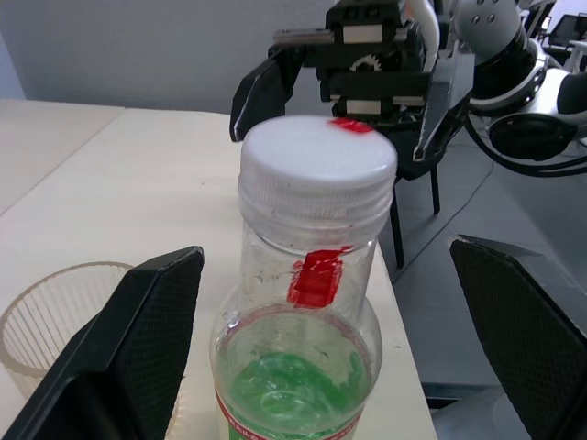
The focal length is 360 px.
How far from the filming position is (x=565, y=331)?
60mm

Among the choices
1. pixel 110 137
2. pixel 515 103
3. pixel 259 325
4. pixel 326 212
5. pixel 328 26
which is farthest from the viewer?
pixel 110 137

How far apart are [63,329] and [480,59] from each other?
13.16 inches

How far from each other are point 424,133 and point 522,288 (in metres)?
0.08

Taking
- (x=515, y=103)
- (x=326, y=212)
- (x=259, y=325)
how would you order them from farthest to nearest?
(x=515, y=103), (x=259, y=325), (x=326, y=212)

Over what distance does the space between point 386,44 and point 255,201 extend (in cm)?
13.7

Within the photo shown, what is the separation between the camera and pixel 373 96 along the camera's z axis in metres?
0.19

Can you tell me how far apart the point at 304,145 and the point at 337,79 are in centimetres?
12.9

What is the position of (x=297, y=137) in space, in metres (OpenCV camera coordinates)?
(0.002, -0.019, 0.087)

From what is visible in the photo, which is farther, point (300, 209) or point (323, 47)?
point (323, 47)

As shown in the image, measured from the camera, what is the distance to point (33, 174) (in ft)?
1.43

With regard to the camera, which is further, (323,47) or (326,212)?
(323,47)

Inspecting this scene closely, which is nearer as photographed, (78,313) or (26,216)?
(78,313)

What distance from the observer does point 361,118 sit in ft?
0.66

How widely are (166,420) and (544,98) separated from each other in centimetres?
34.5

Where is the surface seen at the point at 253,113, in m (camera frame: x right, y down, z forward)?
(-0.016, -0.046, 0.162)

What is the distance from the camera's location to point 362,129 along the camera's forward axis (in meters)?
0.10

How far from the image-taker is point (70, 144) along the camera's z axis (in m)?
0.51

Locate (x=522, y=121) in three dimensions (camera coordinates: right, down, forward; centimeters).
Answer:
(19.4, -8.0, 29.8)

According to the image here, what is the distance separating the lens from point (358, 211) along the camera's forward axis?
0.255ft

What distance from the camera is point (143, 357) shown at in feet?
0.21

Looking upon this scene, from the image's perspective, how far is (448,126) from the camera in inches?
5.27

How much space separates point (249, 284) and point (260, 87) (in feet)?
0.31
